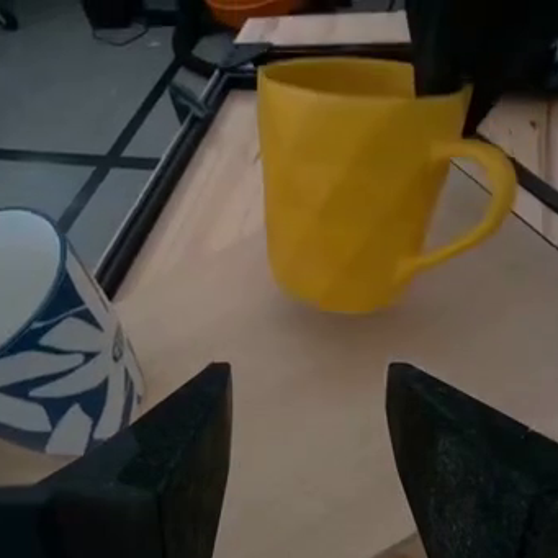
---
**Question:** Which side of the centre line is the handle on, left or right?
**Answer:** right

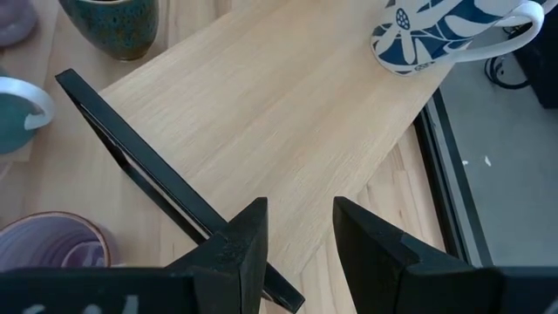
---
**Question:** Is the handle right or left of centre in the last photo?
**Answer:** left

